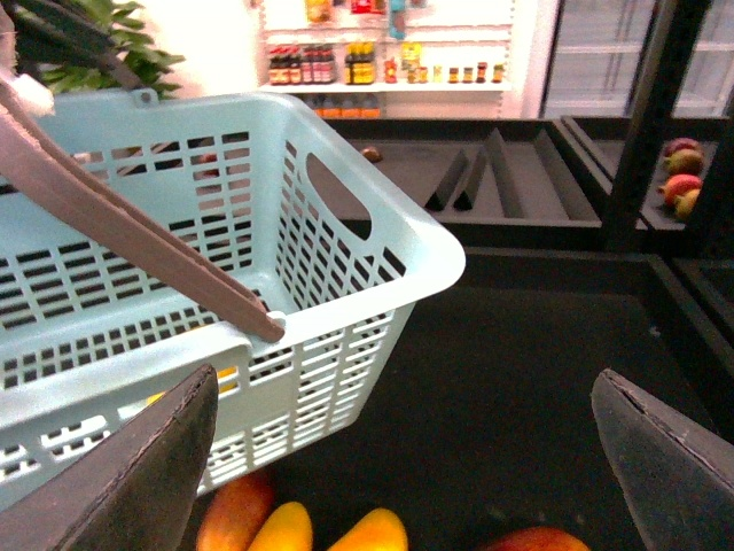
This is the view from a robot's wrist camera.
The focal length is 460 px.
Say how the jaws should travel, in their own frame, to arrive at the red-orange mango at [235, 510].
left by 10.4 cm / down by 23.9 cm / forward by 12.6 cm
